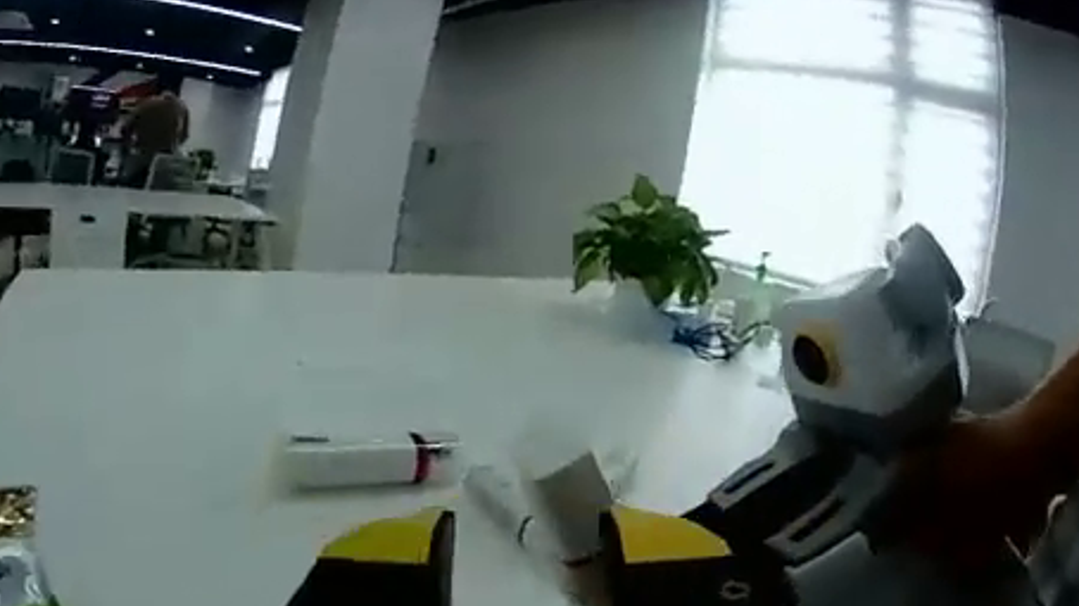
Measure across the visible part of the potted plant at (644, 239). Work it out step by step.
Physical span ≈ 33.0 cm
Edges: (583, 226), (708, 254)
Apparent span = sqrt((708 - 583)^2 + (254 - 226)^2) = 128 px
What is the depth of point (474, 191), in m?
3.522
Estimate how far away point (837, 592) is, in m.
0.119
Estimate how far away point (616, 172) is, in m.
2.831
